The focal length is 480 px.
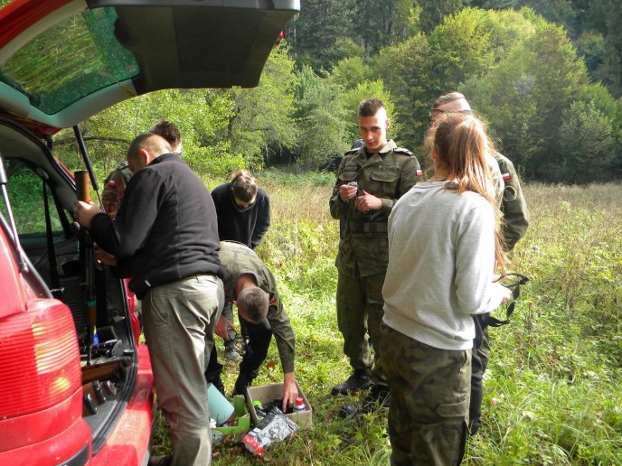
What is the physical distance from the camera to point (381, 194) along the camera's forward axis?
134 inches

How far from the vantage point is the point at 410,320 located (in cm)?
200

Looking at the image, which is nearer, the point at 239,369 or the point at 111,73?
the point at 111,73

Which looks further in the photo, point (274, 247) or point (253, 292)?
point (274, 247)

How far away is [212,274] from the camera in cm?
247

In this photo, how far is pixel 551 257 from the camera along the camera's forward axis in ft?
19.2

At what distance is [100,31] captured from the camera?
5.90ft

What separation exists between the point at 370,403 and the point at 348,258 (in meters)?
1.00

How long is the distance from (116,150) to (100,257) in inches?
383

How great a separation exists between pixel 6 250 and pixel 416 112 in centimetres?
4947

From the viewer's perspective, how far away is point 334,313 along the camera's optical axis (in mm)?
5147

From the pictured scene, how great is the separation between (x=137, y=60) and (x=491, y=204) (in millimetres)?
1657

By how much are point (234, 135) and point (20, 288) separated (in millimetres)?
29260

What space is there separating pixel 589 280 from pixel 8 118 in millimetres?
5281

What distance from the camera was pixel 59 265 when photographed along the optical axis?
9.65 ft

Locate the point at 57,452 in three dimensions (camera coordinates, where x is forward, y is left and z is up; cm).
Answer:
(128, 68, -59)

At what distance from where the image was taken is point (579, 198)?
13.4m

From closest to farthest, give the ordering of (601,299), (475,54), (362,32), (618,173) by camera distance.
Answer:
(601,299) → (618,173) → (475,54) → (362,32)

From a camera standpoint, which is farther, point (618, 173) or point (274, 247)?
point (618, 173)

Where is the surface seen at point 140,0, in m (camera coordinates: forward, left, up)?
(1.41, 0.50, 0.69)

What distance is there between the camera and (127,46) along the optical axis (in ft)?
6.41

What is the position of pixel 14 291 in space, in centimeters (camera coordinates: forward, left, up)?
(123, 76, -15)

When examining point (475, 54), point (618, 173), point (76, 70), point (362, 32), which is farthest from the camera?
point (362, 32)
